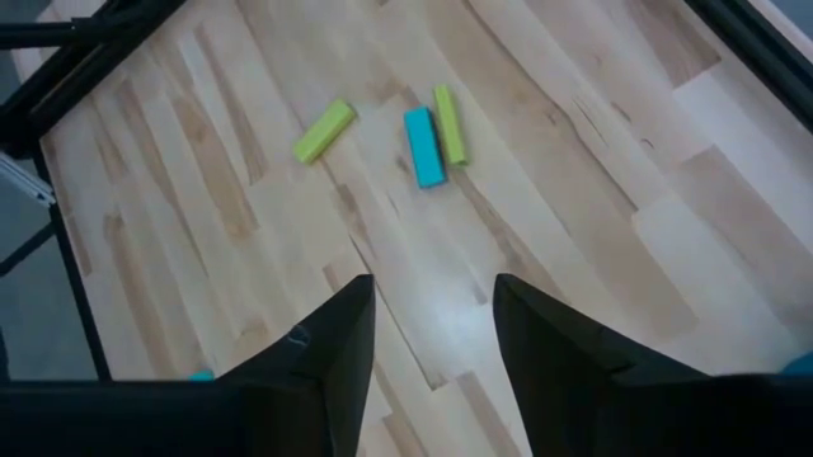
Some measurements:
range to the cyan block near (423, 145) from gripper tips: 30 centimeters
